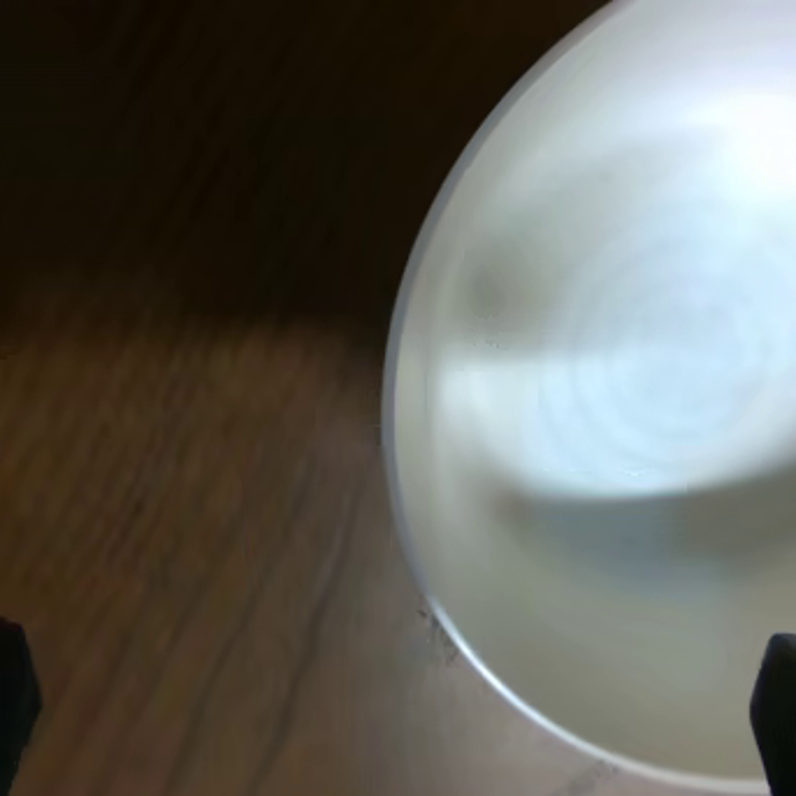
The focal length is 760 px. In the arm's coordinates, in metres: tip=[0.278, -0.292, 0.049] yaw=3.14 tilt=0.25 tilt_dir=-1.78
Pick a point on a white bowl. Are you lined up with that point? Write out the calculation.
White bowl: at (757, 374)
Spot straight below the gripper: (368, 534)
Error right in the image: about 0.076 m
Error up in the image: about 0.032 m
Image right, in the arm's axes = (cos(yaw), sin(yaw)) = (cos(3.14), sin(3.14)) = (-1.000, 0.002)
Image up, in the arm's axes = (-sin(yaw), cos(yaw)) = (-0.002, -1.000)
Move = error right * image right + error up * image up = 0.076 * (-1.000, 0.002) + 0.032 * (-0.002, -1.000) = (-0.076, -0.032) m
Target = tip + move = (0.278, -0.292) + (-0.076, -0.032) = (0.202, -0.324) m
Distance to move = sqrt((-0.076)^2 + (-0.032)^2) = 0.082 m
Lined up (within 0.02 m)? 0.082 >= 0.02, so no
